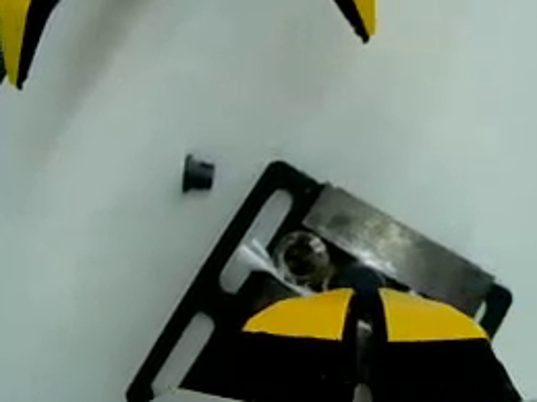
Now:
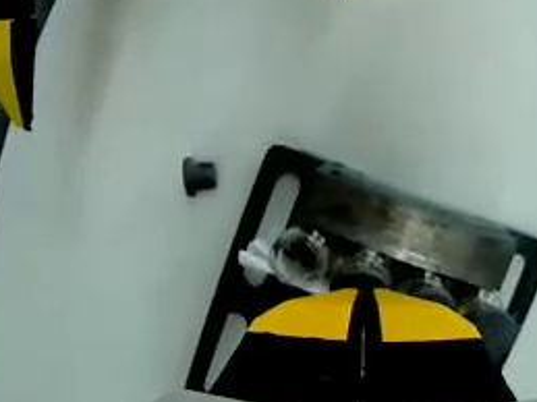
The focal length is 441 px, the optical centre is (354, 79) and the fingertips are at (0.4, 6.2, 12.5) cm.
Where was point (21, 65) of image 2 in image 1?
[34, 22]
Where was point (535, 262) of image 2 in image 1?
[497, 306]
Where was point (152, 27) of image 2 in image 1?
[165, 28]
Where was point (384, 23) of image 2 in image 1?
[391, 71]
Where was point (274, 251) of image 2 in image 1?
[269, 253]
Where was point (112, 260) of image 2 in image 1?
[81, 241]
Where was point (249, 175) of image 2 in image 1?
[247, 183]
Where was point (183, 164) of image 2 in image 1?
[185, 160]
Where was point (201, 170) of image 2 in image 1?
[201, 169]
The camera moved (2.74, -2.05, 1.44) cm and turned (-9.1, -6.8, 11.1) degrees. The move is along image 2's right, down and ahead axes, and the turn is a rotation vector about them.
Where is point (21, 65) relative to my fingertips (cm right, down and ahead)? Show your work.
Same point in image 1: (34, 22)
Lens distortion: too large to triangulate
Depth ≈ 14.0 cm
Right of the camera ≈ -13.4 cm
Down from the camera ≈ -0.6 cm
From the fingertips = (right, down, depth) - fingertips = (-13.4, -0.6, 14.0) - (0.4, 6.2, 12.5) = (-13.8, -6.8, 1.5) cm
Between the fingers? no
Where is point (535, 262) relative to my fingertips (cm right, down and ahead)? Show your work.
Same point in image 1: (497, 306)
Lens distortion: too large to triangulate
Depth ≈ 17.8 cm
Right of the camera ≈ 8.3 cm
Down from the camera ≈ 8.4 cm
From the fingertips = (right, down, depth) - fingertips = (8.3, 8.4, 17.8) - (0.4, 6.2, 12.5) = (7.9, 2.2, 5.3) cm
Between the fingers? no
